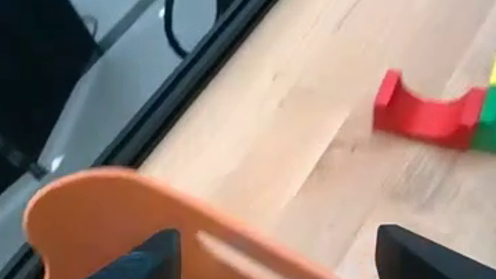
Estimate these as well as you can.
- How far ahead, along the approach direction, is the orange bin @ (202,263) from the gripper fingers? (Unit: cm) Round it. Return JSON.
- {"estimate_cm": 9}
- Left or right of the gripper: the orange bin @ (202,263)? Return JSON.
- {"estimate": "left"}
